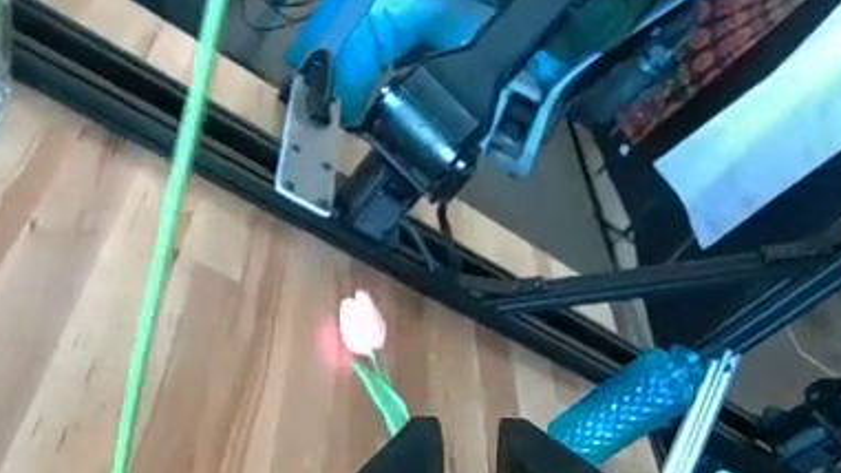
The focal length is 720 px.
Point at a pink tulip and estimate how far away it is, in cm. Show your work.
Pixel: (358, 317)
Endpoints: (345, 298), (374, 350)
Span in the image = sqrt((374 - 345)^2 + (350 - 298)^2) = 60 px
Physical span ≈ 4.5 cm
Depth = focal length * physical span / span in the image = 720 * 4.5 / 60 = 54.0 cm
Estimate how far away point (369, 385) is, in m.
0.517
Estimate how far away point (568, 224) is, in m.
3.361
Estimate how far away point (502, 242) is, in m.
0.785
